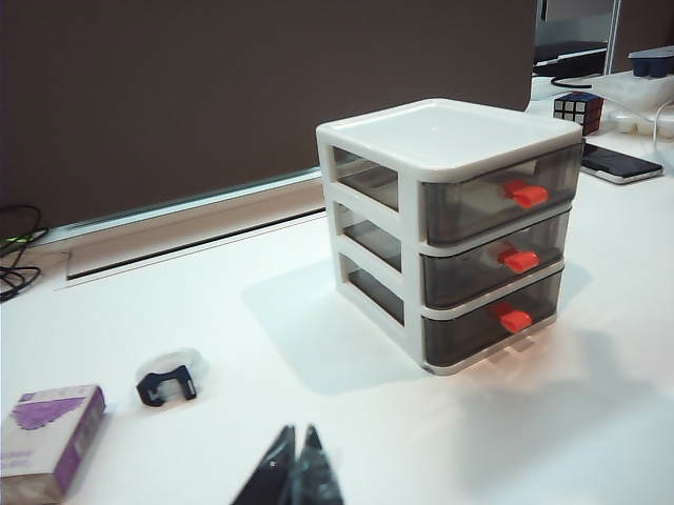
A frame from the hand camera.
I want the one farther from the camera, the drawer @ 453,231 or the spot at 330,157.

the spot at 330,157

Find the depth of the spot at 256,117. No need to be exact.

65 cm

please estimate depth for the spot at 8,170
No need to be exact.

56 cm

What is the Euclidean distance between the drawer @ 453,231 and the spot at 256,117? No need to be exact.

44 cm

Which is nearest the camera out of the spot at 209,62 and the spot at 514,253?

the spot at 514,253

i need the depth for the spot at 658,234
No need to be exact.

48 cm

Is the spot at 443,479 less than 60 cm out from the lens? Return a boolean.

true

